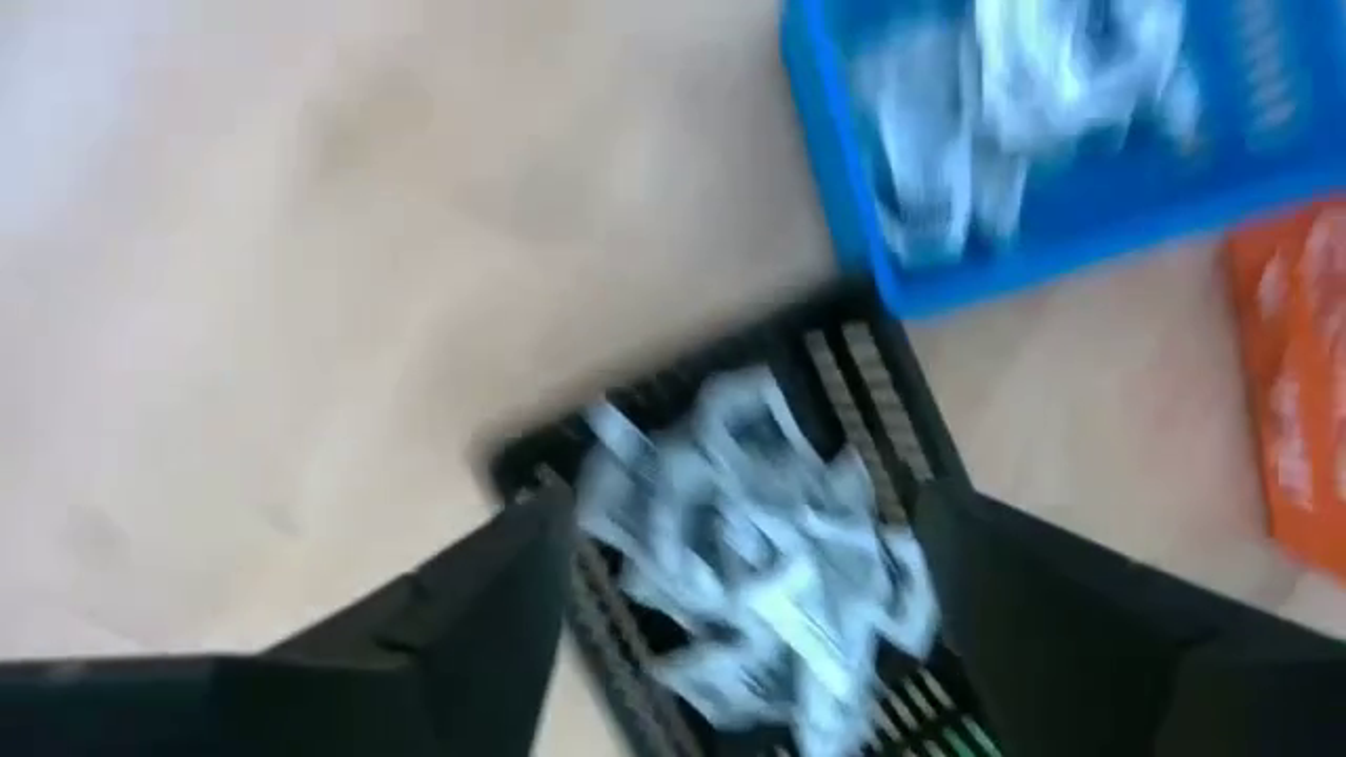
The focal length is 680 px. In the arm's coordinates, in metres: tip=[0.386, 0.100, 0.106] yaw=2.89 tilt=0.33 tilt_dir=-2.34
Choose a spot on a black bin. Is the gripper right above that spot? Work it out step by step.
Black bin: at (873, 400)
Going straight down, the gripper lands at: (662, 431)
Offset right in the picture: about 0.058 m
Offset up in the picture: about 0.010 m
Picture right, in the arm's axes = (cos(yaw), sin(yaw)) = (cos(2.89), sin(2.89)) = (-0.969, 0.249)
Picture up, in the arm's axes = (-sin(yaw), cos(yaw)) = (-0.249, -0.969)
Move = offset right * picture right + offset up * picture up = 0.058 * (-0.969, 0.249) + 0.010 * (-0.249, -0.969) = (-0.059, 0.005) m
Target = tip + move = (0.386, 0.100) + (-0.059, 0.005) = (0.327, 0.105) m
Length of the move = sqrt((-0.059)^2 + 0.005^2) = 0.059 m
Lined up (within 0.02 m)? 0.059 >= 0.02, so no
